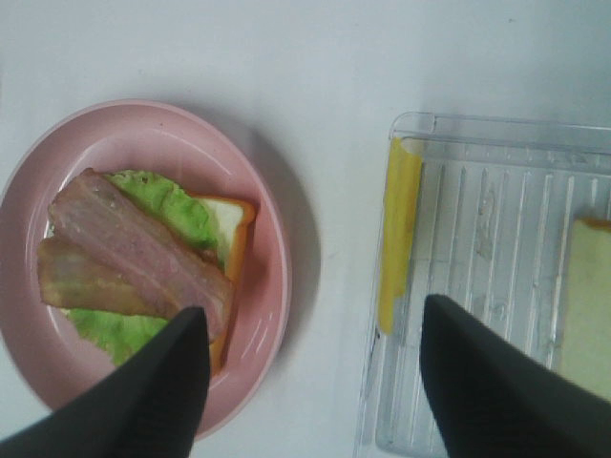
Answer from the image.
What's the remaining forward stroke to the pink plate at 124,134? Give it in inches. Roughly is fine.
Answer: 8 inches
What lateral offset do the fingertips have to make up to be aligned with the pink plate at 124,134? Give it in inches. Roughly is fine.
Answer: 4 inches to the left
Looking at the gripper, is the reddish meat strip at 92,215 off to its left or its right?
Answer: left
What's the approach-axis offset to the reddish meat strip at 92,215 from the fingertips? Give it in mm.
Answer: 171 millimeters
